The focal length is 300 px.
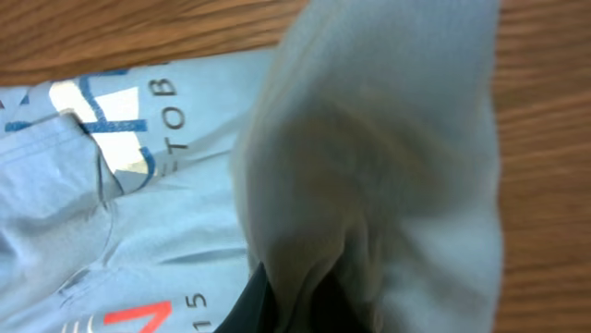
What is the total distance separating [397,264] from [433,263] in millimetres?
19

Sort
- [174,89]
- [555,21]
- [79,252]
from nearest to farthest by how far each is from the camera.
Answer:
1. [555,21]
2. [174,89]
3. [79,252]

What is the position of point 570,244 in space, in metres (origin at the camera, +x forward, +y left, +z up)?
(0.151, -0.141, -0.040)

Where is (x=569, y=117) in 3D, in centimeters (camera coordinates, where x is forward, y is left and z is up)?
(14.0, -13.0, 2.3)

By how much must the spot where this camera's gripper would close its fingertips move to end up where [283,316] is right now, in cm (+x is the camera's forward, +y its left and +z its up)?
(-2.0, 0.2, -0.3)

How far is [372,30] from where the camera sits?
0.142 metres

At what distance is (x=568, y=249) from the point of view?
0.152m

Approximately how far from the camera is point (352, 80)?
0.148 meters

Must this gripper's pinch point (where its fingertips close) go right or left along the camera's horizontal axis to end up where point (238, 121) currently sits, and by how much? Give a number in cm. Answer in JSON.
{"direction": "left", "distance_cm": 3.0}

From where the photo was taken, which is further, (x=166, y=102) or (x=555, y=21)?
(x=166, y=102)

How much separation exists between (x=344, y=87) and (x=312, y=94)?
0.016 m

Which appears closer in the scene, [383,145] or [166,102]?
[383,145]

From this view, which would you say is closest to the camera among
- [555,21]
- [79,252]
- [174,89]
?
[555,21]

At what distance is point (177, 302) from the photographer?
0.201m

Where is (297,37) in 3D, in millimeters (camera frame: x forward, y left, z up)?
(150, -3, 64)

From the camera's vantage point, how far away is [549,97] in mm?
140

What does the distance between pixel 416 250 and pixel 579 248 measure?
7.9 centimetres

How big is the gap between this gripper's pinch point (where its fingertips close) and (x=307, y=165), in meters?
0.073

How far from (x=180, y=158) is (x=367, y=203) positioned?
11.2 centimetres

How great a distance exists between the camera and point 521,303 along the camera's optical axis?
16.2 cm

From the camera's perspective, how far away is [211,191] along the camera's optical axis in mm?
180

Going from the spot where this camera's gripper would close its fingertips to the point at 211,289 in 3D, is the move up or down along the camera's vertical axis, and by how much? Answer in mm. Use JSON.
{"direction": "down", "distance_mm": 45}

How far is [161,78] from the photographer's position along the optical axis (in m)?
0.171

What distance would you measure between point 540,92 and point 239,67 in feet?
0.490

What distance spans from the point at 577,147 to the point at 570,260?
5.9cm

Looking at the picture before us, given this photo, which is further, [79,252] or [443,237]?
[79,252]

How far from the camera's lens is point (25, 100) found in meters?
0.184
